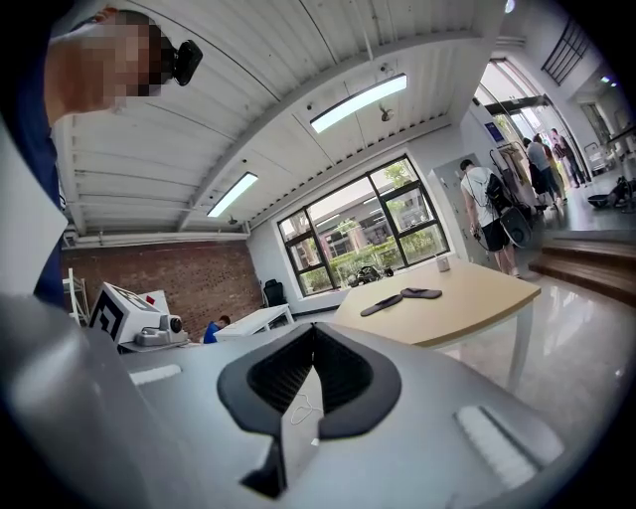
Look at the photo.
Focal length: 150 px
In this image, the depth of the surface at (312, 173) is roughly 9.3 feet.
The real-world distance between the surface at (378, 323) and the surface at (215, 269) is approximately 11.5 feet.
The picture puts the surface at (215, 269) at a depth of 9.8 feet.
The camera's distance to the surface at (323, 165) comes out to 8.9 feet.
Comparing how far the surface at (378, 323) and the surface at (219, 220) are from the camera, the nearer is the surface at (378, 323).
